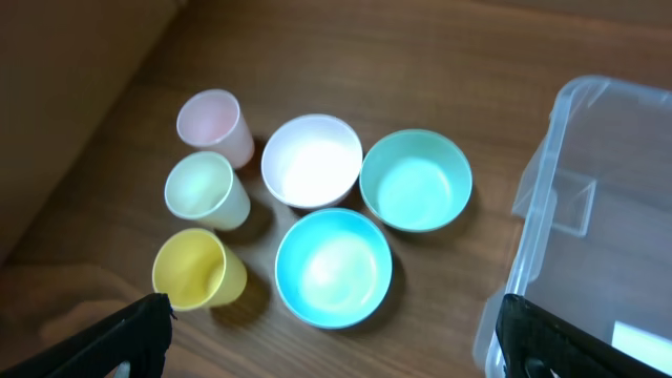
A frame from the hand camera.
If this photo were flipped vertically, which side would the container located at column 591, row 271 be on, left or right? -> right
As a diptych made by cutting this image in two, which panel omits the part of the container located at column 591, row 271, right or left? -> left
